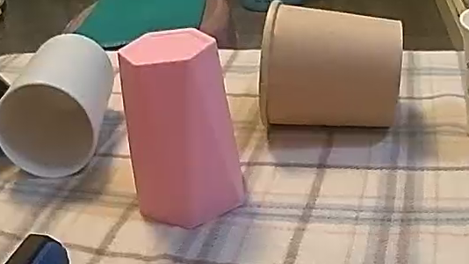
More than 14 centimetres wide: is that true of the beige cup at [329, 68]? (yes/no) no
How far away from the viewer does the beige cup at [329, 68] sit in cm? 33.8
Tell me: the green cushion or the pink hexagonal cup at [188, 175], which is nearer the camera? pink hexagonal cup
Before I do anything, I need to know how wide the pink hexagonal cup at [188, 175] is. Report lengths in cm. 5.6
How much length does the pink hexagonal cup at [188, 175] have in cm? 10.7
